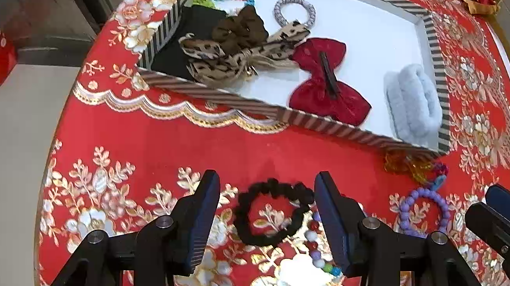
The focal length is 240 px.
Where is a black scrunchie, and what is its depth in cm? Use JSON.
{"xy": [274, 188], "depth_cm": 20.2}
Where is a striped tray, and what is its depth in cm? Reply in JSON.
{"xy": [393, 3], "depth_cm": 29.0}
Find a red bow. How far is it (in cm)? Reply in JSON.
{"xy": [324, 96], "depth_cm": 22.9}
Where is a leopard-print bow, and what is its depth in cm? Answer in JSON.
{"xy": [213, 68], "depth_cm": 20.2}
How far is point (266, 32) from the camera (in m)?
0.229
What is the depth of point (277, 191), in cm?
20.3
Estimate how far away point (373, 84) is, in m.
0.255
